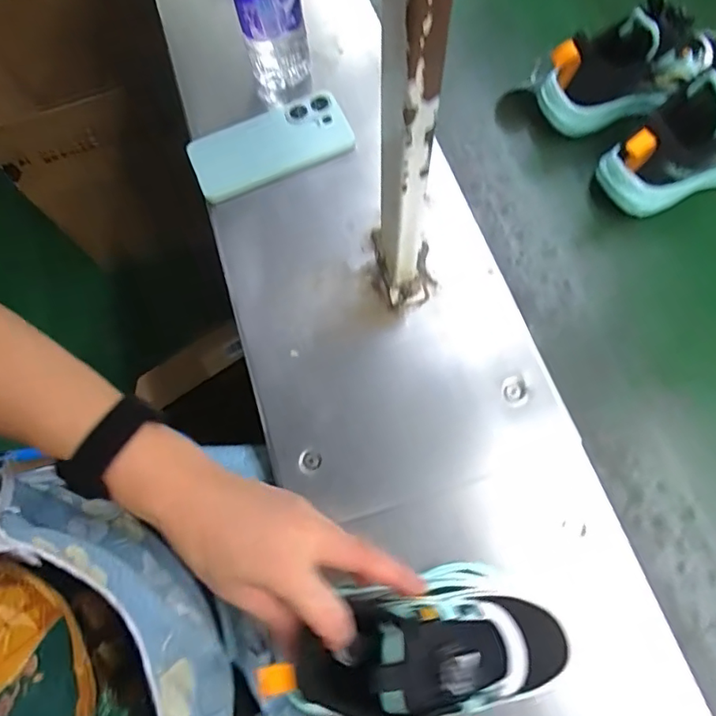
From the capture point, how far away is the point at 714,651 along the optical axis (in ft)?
1.302

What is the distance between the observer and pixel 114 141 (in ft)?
2.980

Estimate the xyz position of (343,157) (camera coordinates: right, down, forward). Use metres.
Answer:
(-0.016, -0.201, 0.518)

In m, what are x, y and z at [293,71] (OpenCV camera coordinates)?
(-0.070, -0.304, 0.542)

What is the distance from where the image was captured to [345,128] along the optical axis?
522 mm

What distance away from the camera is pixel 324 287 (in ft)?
1.571

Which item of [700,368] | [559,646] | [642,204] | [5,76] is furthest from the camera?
[5,76]

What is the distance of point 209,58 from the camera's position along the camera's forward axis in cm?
77.1

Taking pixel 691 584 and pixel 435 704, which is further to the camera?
pixel 691 584

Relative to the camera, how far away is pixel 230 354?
914 mm

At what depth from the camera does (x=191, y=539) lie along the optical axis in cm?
30.6

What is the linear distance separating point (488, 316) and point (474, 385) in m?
0.063

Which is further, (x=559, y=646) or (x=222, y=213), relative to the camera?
(x=222, y=213)

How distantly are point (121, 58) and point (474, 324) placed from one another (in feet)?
3.951

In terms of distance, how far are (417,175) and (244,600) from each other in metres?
0.275

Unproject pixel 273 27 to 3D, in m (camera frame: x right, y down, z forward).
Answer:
(-0.080, -0.312, 0.479)

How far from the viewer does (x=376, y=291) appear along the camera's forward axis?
1.566 feet

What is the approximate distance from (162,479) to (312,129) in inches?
14.94

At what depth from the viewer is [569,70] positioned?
1.572 feet

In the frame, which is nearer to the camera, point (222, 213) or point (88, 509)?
point (88, 509)

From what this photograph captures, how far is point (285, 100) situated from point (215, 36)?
1.002 feet

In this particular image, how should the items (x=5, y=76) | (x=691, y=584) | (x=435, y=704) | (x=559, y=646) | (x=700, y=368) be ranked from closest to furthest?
(x=435, y=704)
(x=559, y=646)
(x=691, y=584)
(x=700, y=368)
(x=5, y=76)

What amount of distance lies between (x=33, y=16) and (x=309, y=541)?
1238 millimetres
